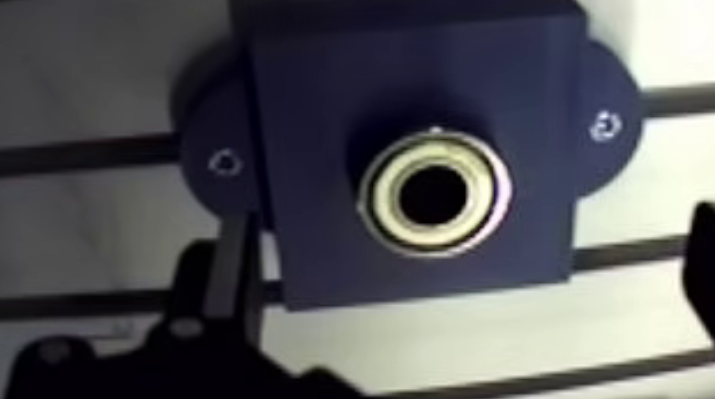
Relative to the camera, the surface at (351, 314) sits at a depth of 26 cm.
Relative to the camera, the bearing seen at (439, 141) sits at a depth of 20 cm.
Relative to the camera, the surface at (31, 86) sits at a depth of 21 cm.
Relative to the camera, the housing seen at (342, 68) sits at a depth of 19 cm.
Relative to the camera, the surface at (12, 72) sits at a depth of 21 cm.
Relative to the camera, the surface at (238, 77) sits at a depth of 21 cm.
